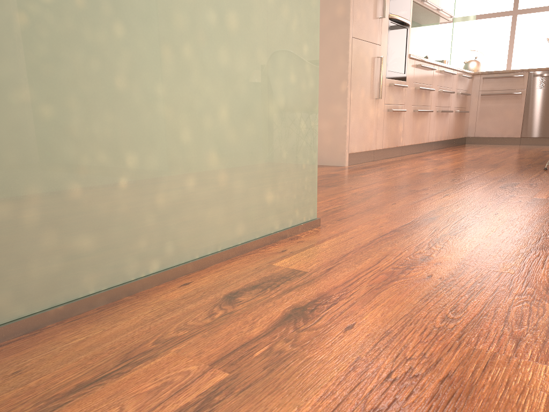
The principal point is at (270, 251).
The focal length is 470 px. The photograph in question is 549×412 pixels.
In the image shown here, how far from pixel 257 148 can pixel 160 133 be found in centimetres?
34

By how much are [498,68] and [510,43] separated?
21.0 inches

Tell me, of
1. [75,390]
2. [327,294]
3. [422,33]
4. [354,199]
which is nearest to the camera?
[75,390]

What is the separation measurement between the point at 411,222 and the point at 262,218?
23.3 inches

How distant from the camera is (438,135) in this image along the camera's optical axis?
5.27 m

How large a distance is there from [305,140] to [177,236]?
0.58 metres

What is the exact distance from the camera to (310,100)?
57.1 inches

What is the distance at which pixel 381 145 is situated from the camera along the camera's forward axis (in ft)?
13.3

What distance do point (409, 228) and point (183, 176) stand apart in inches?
32.0

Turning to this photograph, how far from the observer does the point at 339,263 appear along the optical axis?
118 cm

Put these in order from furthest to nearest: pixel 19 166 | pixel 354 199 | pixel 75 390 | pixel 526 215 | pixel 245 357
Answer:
pixel 354 199 > pixel 526 215 > pixel 19 166 > pixel 245 357 > pixel 75 390

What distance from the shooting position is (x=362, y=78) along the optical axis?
3.56m

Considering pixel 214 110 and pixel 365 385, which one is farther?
pixel 214 110

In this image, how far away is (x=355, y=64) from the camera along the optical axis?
3446 mm

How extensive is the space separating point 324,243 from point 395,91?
10.5 ft

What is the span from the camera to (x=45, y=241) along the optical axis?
0.83 m

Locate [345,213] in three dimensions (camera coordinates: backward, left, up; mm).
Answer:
(-1800, -281, 145)

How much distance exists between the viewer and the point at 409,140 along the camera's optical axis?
4.56m

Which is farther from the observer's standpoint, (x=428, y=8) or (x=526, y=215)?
(x=428, y=8)

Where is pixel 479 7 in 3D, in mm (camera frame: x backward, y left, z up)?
(-10285, -4536, 5305)

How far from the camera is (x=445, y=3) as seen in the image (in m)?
5.75

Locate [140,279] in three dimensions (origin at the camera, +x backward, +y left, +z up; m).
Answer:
(-1.00, 0.28, -0.06)

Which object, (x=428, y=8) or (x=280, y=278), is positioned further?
(x=428, y=8)
